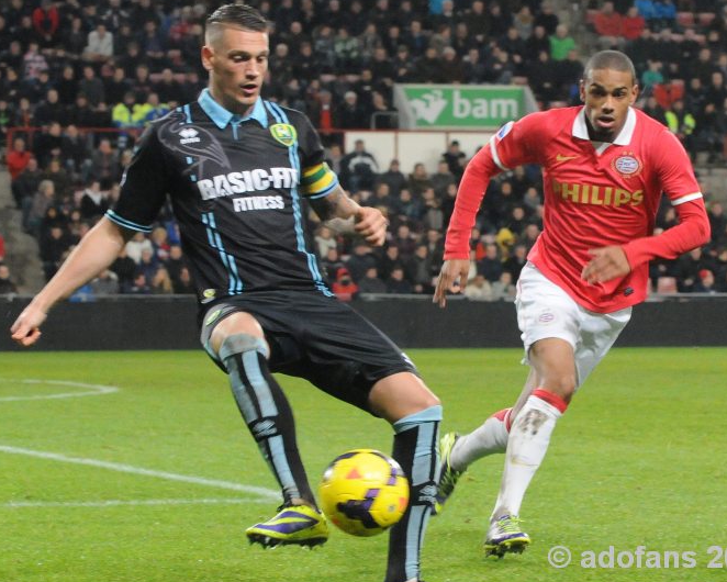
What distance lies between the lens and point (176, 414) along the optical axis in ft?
41.7

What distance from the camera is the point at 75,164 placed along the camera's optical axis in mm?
23053

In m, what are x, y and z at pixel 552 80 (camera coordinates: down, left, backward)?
(-3.82, -3.44, -27.47)

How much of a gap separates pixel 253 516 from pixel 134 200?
2.18 metres

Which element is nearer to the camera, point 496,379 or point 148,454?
point 148,454

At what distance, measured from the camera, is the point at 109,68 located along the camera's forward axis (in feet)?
80.8

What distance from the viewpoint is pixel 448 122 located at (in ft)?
85.7

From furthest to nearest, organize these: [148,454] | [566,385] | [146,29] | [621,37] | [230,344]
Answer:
[621,37] > [146,29] > [148,454] > [566,385] > [230,344]

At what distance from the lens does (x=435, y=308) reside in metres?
22.4

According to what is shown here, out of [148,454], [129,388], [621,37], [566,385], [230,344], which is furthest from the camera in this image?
[621,37]

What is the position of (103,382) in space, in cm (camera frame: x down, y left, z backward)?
(98, 278, -1617)

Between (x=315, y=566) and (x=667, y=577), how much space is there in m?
1.44

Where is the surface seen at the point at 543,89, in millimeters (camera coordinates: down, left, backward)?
(-3647, -3249, -27340)

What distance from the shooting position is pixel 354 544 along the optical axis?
6.84 m

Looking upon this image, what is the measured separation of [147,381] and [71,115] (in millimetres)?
8727

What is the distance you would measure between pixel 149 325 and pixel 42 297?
16.3 m

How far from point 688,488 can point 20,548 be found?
3774mm

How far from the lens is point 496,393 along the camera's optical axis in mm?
14911

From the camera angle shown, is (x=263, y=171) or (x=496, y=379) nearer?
(x=263, y=171)

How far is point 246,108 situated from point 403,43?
2242cm

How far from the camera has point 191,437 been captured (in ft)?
36.0

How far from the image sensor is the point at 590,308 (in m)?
7.11

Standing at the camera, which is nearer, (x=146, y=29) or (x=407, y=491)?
(x=407, y=491)
